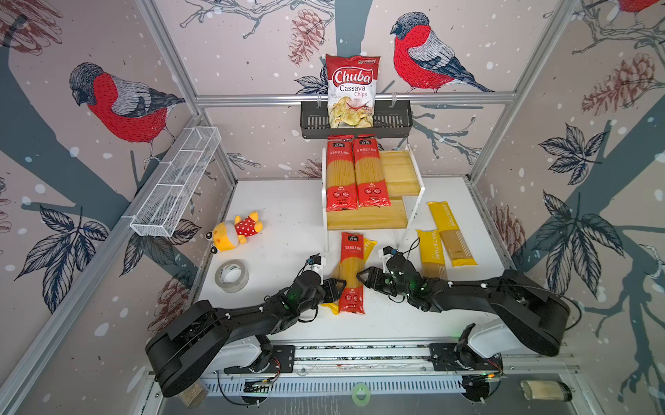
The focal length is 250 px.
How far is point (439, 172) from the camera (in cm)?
125.4
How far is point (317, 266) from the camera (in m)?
0.795
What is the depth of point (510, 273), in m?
0.498
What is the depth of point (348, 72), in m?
0.844
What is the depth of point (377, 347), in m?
0.778
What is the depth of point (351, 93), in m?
0.869
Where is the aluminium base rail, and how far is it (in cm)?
(269, 367), 73.0 cm
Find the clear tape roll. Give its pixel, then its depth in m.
(232, 275), 0.911 m
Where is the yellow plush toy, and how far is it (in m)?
(225, 235), 0.945 m
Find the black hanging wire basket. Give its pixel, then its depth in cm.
(392, 119), 96.3 cm
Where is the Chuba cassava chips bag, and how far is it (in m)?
(352, 80), 0.854 m
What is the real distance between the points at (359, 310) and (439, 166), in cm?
77.9
